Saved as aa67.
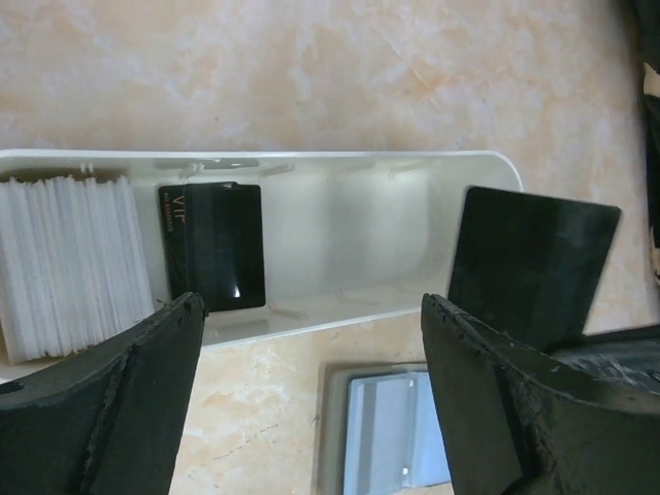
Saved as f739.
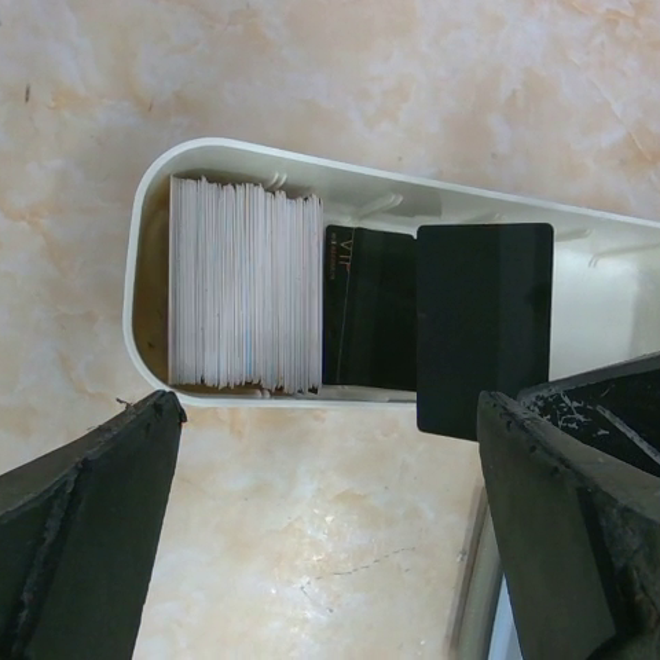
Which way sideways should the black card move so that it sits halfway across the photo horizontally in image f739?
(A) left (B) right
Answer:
(A) left
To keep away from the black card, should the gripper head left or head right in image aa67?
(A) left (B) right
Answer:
(B) right
